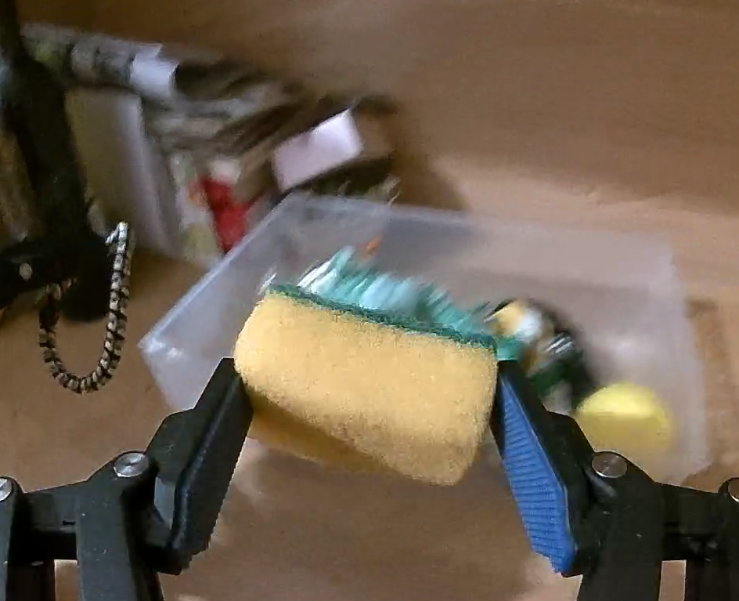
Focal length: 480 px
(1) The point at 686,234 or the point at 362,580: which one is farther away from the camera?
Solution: The point at 686,234.
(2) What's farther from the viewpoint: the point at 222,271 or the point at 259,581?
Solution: The point at 222,271.
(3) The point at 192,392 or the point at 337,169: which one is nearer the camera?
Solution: The point at 192,392.
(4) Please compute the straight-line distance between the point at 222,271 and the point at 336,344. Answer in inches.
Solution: 6.8 inches.
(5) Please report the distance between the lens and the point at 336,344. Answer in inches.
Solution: 4.4 inches.
